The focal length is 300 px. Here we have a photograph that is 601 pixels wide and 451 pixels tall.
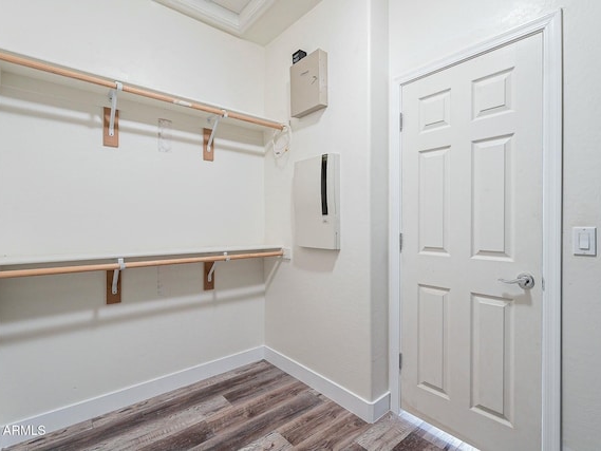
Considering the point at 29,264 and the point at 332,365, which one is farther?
the point at 332,365

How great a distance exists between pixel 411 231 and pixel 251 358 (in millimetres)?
1724

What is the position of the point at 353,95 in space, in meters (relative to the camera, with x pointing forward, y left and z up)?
(1.88, -0.34, 0.82)

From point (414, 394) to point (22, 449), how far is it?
2.17 m

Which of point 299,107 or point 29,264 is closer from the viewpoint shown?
point 29,264

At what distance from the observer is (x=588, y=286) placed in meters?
1.21

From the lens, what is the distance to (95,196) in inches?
74.6

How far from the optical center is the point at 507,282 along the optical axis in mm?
1416

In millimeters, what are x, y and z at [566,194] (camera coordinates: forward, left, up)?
(1261, -1144, 132)

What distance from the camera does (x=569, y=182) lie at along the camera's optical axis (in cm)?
125

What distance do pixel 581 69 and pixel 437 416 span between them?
72.7 inches

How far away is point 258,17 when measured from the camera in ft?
7.49

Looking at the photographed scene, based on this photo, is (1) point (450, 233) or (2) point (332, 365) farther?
(2) point (332, 365)

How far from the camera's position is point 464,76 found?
156 cm

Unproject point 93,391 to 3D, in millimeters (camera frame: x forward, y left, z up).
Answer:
(1877, 1269, -1019)

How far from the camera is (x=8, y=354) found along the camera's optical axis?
1650mm

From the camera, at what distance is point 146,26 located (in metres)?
2.09

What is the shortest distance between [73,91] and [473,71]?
2.27 metres

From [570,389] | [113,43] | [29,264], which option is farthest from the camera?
[113,43]

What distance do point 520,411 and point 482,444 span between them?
30 centimetres

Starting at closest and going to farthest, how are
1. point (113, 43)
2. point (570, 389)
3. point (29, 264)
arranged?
1. point (570, 389)
2. point (29, 264)
3. point (113, 43)

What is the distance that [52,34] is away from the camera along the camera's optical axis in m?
1.77

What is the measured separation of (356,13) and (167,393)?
281 centimetres
